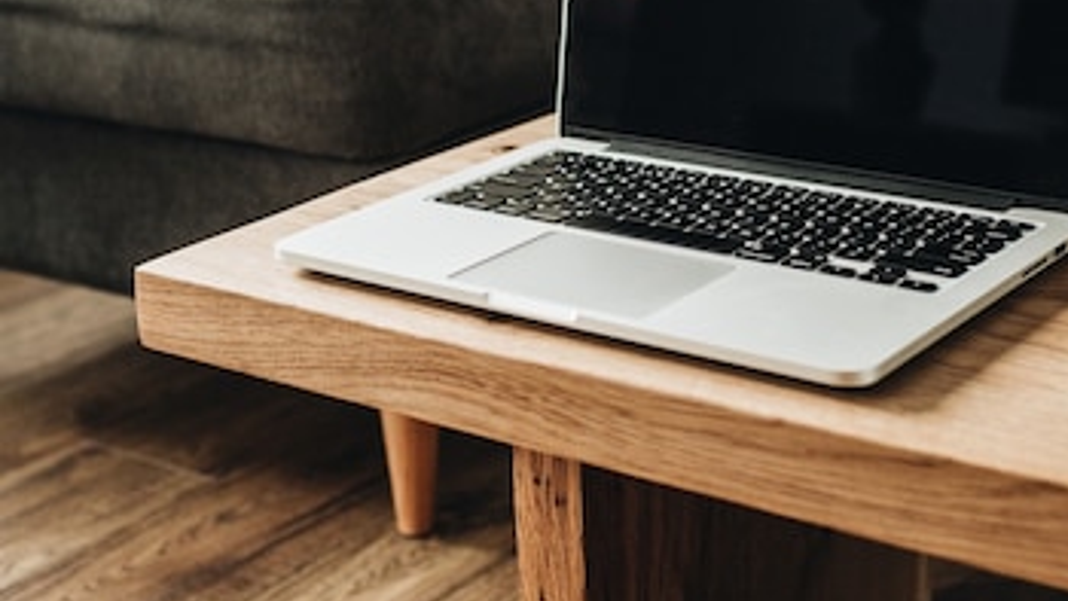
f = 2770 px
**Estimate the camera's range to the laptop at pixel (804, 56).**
That's 139.5 cm.

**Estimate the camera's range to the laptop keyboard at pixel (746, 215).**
That's 133.8 cm.

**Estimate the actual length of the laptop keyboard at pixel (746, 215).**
Around 27.6 cm, longest side.

